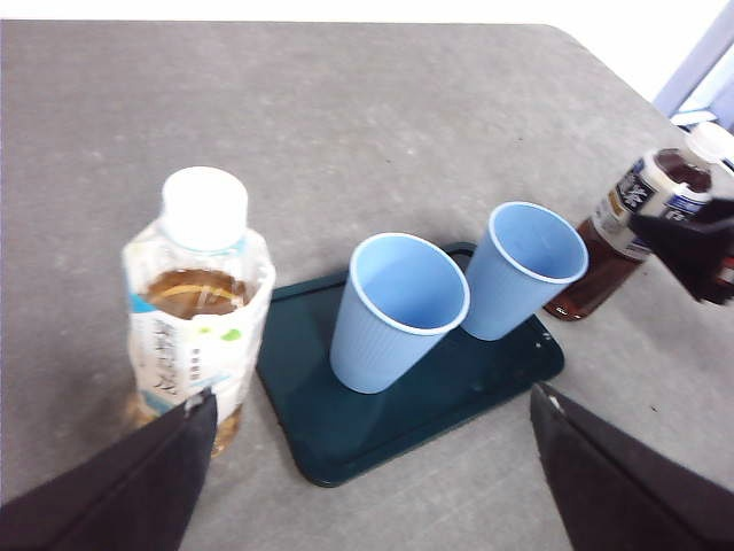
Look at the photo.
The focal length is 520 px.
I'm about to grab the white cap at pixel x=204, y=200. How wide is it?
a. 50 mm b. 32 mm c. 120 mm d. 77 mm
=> b
